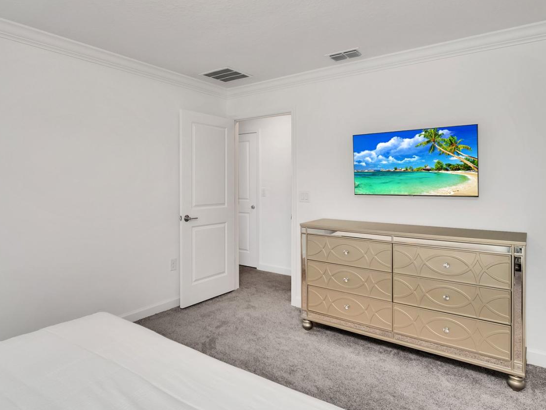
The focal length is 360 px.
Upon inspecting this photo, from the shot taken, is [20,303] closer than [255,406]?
No

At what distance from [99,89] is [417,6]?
2.61 meters

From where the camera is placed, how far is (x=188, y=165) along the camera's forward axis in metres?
3.85

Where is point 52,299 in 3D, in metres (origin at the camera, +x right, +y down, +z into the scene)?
(-1.75, 0.74, 2.82)

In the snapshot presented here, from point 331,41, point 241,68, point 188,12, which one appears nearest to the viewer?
point 188,12

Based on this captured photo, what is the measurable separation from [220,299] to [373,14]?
127 inches

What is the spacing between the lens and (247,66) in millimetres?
3485

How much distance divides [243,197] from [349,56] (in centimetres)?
291

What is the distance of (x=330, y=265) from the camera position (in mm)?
3219

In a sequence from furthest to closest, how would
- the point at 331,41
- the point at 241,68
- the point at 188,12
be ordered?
the point at 241,68 → the point at 331,41 → the point at 188,12

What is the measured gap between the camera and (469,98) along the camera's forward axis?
2.98 metres

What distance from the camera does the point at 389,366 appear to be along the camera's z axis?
2764 mm

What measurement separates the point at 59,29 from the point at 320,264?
111 inches

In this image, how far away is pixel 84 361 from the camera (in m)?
1.53

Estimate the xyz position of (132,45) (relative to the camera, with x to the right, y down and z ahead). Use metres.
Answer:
(-1.18, -1.34, 2.89)

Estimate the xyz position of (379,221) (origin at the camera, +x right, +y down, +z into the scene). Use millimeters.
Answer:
(984, 145, 3433)

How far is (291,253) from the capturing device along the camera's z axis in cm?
423

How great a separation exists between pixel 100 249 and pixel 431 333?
278cm

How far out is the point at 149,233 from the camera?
3582 millimetres

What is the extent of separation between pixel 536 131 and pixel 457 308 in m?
1.44

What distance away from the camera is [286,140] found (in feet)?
17.1

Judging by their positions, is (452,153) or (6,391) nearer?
(6,391)

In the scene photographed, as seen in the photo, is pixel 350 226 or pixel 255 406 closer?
pixel 255 406
